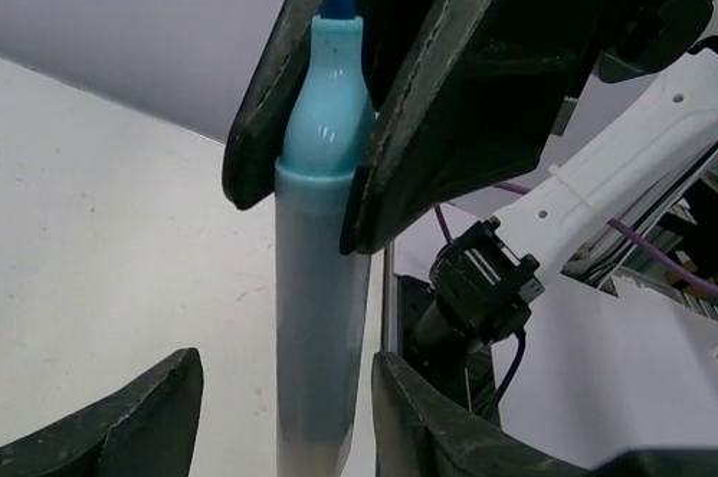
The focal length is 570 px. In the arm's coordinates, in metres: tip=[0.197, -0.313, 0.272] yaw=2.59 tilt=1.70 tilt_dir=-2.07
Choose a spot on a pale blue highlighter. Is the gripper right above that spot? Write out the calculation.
Pale blue highlighter: pixel (323, 283)
Where the gripper would land: (283, 363)
Error right in the image ≈ -0.010 m (as if seen from straight overhead; perspective puts the point's pixel right of the landing spot)
Error up in the image ≈ -0.029 m (as if seen from straight overhead; perspective puts the point's pixel above the landing spot)
Image right, in the arm's axes = (cos(yaw), sin(yaw)) = (cos(2.59), sin(2.59)) = (-0.852, 0.524)
Image up, in the arm's axes = (-sin(yaw), cos(yaw)) = (-0.524, -0.852)
Move = error right · image right + error up · image up = -0.010 · (-0.852, 0.524) + (-0.029) · (-0.524, -0.852) = (0.024, 0.019) m
Target = tip + move = (0.197, -0.313) + (0.024, 0.019) = (0.221, -0.294) m
Length of the move = √(0.024² + 0.019²) = 0.031 m
Lined up (within 0.02 m)? 0.031 ≥ 0.02, so no
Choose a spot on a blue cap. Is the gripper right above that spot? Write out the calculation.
Blue cap: pixel (338, 6)
Where the gripper would land: (283, 363)
Error right in the image ≈ -0.022 m (as if seen from straight overhead; perspective puts the point's pixel right of the landing spot)
Error up in the image ≈ -0.009 m (as if seen from straight overhead; perspective puts the point's pixel above the landing spot)
Image right, in the arm's axes = (cos(yaw), sin(yaw)) = (cos(2.59), sin(2.59)) = (-0.852, 0.524)
Image up, in the arm's axes = (-sin(yaw), cos(yaw)) = (-0.524, -0.852)
Move = error right · image right + error up · image up = -0.022 · (-0.852, 0.524) + (-0.009) · (-0.524, -0.852) = (0.023, -0.004) m
Target = tip + move = (0.197, -0.313) + (0.023, -0.004) = (0.220, -0.317) m
Length of the move = √(0.023² + (-0.004)²) = 0.023 m
Lined up (within 0.02 m)? 0.023 ≥ 0.02, so no
